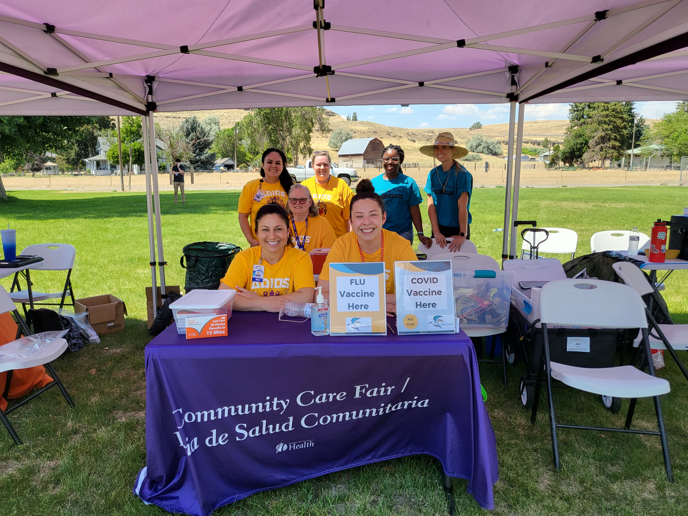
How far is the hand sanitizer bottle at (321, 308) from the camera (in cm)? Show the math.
Opposite edges: (318, 286), (320, 335)
Actual size ~ 19.0 cm
Apparent size = sqrt((320 - 318)**2 + (335 - 286)**2) = 49 px
Focal length ~ 520 px
Distance from the camera = focal length * actual size / apparent size = 520 * 19.0 / 49 = 201.6 cm
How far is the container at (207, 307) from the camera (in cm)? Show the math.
Opposite edges: (173, 316), (235, 293)
Actual size ~ 27.6 cm
Apparent size = sqrt((235 - 173)**2 + (316 - 293)**2) = 66 px
Distance from the camera = focal length * actual size / apparent size = 520 * 27.6 / 66 = 217.5 cm
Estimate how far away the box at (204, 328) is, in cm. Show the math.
Opposite edges: (185, 328), (227, 325)
Actual size ~ 16.2 cm
Apparent size = sqrt((227 - 185)**2 + (328 - 325)**2) = 42 px
Distance from the camera = focal length * actual size / apparent size = 520 * 16.2 / 42 = 200.6 cm
